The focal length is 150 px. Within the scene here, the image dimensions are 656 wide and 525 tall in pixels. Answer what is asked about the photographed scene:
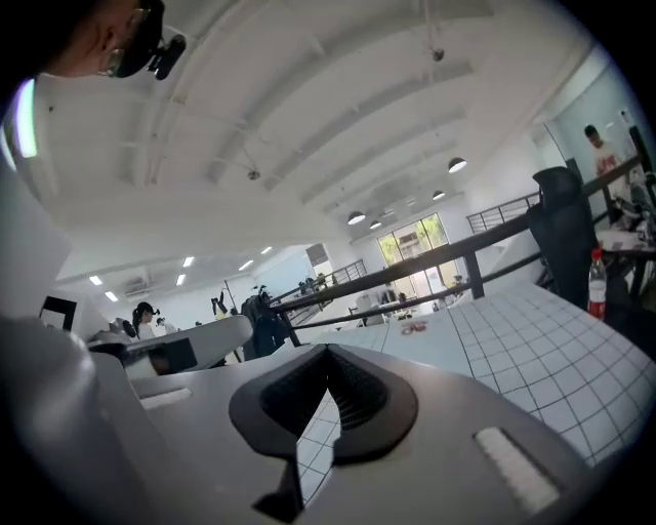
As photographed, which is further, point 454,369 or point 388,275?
point 388,275

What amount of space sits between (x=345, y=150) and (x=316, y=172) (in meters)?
0.873

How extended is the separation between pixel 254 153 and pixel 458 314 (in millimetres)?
3324

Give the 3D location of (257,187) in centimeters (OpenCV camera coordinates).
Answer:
(-159.5, -174.0, 306.5)

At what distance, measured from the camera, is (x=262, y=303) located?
1.267 m

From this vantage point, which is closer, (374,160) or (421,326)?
(421,326)

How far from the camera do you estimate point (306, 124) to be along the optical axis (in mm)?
2072

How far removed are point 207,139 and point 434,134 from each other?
4614mm

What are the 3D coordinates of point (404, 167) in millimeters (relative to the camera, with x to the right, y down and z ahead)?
(2103, -2735, 3682)

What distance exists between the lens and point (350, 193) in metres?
4.476

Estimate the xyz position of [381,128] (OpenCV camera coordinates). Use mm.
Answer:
(1100, -2864, 2540)

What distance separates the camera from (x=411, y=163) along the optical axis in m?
3.583

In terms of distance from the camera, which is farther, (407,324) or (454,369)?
(407,324)

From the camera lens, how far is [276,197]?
3577mm

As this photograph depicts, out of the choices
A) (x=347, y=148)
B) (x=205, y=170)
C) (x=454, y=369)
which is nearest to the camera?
(x=454, y=369)

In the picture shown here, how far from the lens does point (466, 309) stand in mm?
550

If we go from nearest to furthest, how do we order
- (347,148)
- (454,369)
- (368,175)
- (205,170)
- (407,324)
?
(454,369), (407,324), (205,170), (347,148), (368,175)

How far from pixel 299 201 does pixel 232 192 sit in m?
1.995

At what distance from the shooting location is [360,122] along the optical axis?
2.248 metres

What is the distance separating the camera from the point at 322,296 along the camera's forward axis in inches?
41.10

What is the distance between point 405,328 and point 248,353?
1.195 metres

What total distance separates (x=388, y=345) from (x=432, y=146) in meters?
4.888

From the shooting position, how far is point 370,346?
660 millimetres
